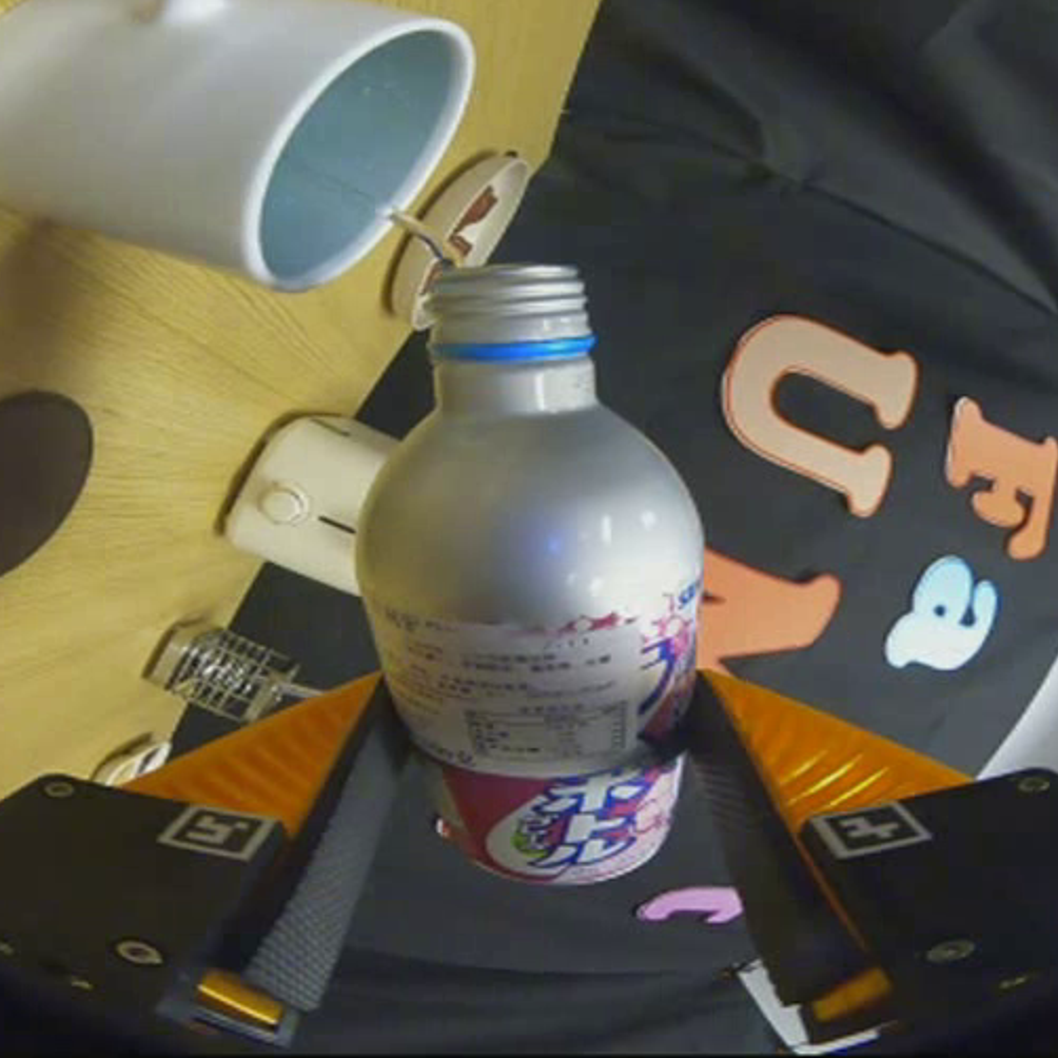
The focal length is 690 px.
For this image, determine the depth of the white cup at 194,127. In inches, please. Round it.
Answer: 3
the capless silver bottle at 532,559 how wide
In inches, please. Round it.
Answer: 2
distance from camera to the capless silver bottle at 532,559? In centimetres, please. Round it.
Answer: 10
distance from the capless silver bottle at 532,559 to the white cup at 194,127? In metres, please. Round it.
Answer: 0.09
